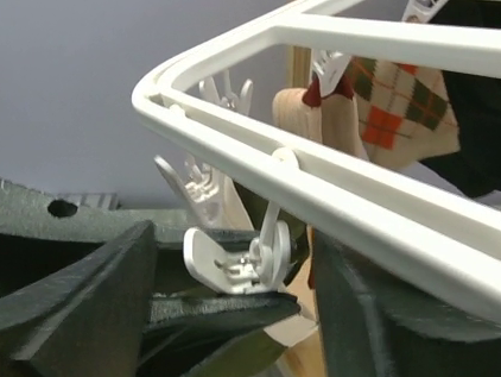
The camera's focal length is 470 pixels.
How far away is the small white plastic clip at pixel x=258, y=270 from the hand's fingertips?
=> 1.8 centimeters.
